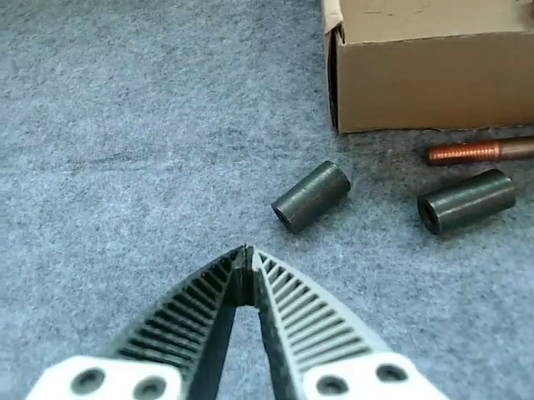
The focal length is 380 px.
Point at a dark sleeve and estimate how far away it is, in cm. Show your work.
Pixel: (312, 197)
Endpoints: (282, 221), (343, 172)
Apparent span = √((343 - 282)² + (221 - 172)²) = 78 px
True span ≈ 3.5 cm
Depth = focal length × true span / apparent span = 380 × 3.5 / 78 = 17.1 cm
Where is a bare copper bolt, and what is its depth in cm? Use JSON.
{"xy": [480, 151], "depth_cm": 16.7}
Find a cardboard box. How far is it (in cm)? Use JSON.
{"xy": [417, 75], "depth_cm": 14.6}
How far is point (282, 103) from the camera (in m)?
0.207
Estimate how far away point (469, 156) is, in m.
0.168
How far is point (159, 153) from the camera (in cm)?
20.7
